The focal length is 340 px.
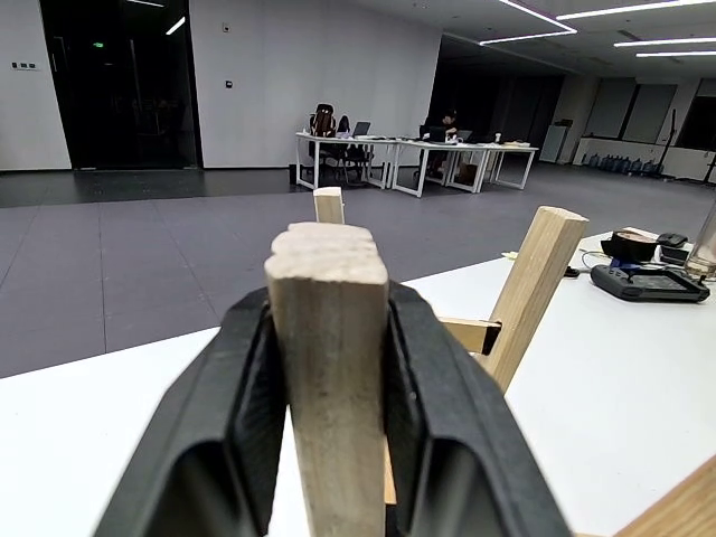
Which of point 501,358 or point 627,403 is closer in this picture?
point 501,358

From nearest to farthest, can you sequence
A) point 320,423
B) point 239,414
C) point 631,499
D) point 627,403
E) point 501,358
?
point 239,414, point 320,423, point 501,358, point 631,499, point 627,403

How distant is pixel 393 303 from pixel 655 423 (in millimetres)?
449

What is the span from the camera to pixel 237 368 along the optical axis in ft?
0.204

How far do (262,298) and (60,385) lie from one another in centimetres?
38.9

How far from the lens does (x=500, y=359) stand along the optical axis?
0.580 ft

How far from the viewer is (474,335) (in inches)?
7.35

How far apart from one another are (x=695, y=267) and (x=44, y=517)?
3.573 ft

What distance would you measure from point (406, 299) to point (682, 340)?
0.668 metres

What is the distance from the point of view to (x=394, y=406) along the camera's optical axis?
70mm

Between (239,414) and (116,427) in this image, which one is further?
(116,427)

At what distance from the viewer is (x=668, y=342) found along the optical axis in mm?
509

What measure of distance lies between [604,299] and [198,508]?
2.487ft

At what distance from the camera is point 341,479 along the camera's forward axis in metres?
0.090

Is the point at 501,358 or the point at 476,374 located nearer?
the point at 476,374

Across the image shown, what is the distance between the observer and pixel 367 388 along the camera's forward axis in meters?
0.076

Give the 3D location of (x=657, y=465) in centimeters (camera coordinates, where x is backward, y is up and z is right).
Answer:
(-31.3, -17.3, 28.3)

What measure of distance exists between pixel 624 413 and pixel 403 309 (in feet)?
1.429

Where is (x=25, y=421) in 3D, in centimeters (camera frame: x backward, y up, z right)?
(-29.7, -12.5, -29.3)

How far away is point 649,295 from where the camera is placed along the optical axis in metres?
0.627

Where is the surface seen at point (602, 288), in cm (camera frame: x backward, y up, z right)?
(-66.2, -1.3, 48.5)

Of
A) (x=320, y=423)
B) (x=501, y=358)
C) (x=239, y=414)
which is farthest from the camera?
(x=501, y=358)

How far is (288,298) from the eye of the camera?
6.7 centimetres
